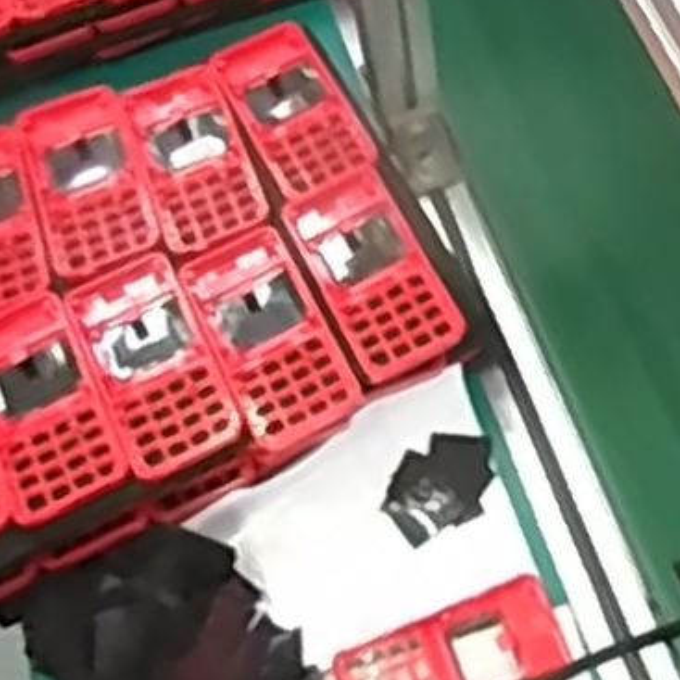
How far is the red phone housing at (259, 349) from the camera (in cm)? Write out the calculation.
Opposite edges: (226, 244), (320, 445)
Real size ≈ 12.6 cm
Size in pixels = √((320 − 226)² + (445 − 244)²) = 222 px
Focal length ≈ 1320 px
Depth = focal length × real size ÷ size in pixels = 1320 × 12.6 ÷ 222 = 74.9 cm
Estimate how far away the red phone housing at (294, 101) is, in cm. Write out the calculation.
Opposite edges: (259, 32), (335, 184)
Real size ≈ 10.5 cm
Size in pixels = √((335 − 259)² + (184 − 32)²) = 170 px
Depth = focal length × real size ÷ size in pixels = 1320 × 10.5 ÷ 170 = 81.5 cm
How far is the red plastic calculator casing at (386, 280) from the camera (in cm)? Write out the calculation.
Opposite edges: (331, 184), (428, 371)
Real size ≈ 12.4 cm
Size in pixels = √((428 − 331)² + (371 − 184)²) = 211 px
Depth = focal length × real size ÷ size in pixels = 1320 × 12.4 ÷ 211 = 77.6 cm
